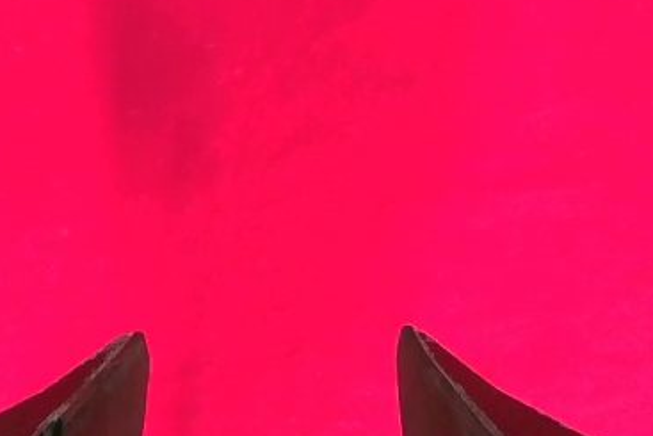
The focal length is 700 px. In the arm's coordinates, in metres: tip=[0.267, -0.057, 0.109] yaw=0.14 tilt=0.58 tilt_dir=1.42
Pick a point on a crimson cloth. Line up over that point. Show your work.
Crimson cloth: pixel (273, 98)
Where the gripper would land: (220, 225)
Offset right in the image ~ 0.019 m
Offset up in the image ~ 0.042 m
Image right, in the arm's axes = (cos(yaw), sin(yaw)) = (cos(0.14), sin(0.14)) = (0.990, 0.140)
Image up, in the arm's axes = (-sin(yaw), cos(yaw)) = (-0.140, 0.990)
Move = offset right * image right + offset up * image up = 0.019 * (0.990, 0.140) + 0.042 * (-0.140, 0.990) = (0.013, 0.044) m
Goal = tip + move = (0.267, -0.057) + (0.013, 0.044) = (0.280, -0.013) m
Distance to move = sqrt(0.013**2 + 0.044**2) = 0.046 m
Already lined up (within 0.02 m)? 0.046 >= 0.02, so no
